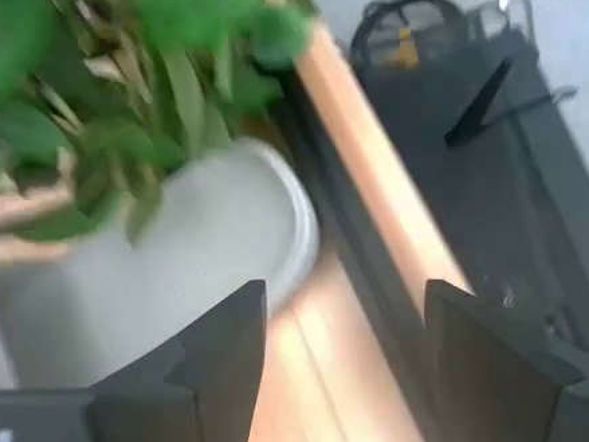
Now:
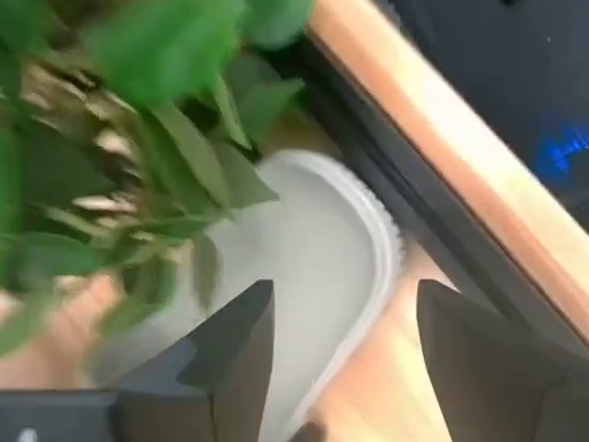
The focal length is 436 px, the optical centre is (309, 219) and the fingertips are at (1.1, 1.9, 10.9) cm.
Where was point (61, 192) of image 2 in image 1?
[58, 80]
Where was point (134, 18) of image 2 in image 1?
out of view
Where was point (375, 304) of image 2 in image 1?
[282, 287]
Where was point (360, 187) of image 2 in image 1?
[299, 185]
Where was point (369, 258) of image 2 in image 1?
[287, 242]
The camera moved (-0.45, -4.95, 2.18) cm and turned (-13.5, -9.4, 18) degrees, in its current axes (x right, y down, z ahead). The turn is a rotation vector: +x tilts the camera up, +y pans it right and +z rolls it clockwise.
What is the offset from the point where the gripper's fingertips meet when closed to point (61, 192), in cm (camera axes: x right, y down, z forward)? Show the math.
Same point in image 1: (58, 80)
Lens distortion: small
With the camera's turn undone = (58, 80) rotated by (13.5, 9.4, -18) degrees = (84, 53)
Parallax in y = 53 − 192 = -139 px
Pixels from centre = 53 − 219 = -166 px
Depth = (focal length × move down − pixels from centre × move ahead) / parallax = (436 × (-4.95) − (-166) × 2.18) / (-139) = (-2158.2 − (-361.88)) / (-139) = -1796.32 / (-139) = 12.9 cm
Right of the camera = (x − centre x) × depth / focal length = (61 − 309) × 12.9 / 436 = -7.3 cm
Down from the camera = (y − centre y) × depth / focal length = (192 − 219) × 12.9 / 436 = -0.8 cm
From the fingertips = (right, down, depth) − fingertips = (-7.3, -0.8, 12.9) − (1.1, 1.9, 10.9) = (-8.4, -2.7, 2.0) cm
Between the fingers? no
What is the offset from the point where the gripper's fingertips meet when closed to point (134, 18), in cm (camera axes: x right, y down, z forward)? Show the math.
Same point in image 1: out of view, so can't triangulate
Depth ≈ 12.1 cm
Right of the camera = (x − centre x) × depth / focal length = (134 − 309) × 12.1 / 436 = -4.9 cm
Down from the camera = (y − centre y) × depth / focal length = (18 − 219) × 12.1 / 436 = -5.6 cm
From the fingertips = (right, down, depth) − fingertips = (-4.9, -5.6, 12.1) − (1.1, 1.9, 10.9) = (-6.0, -7.5, 1.2) cm
Between the fingers? no
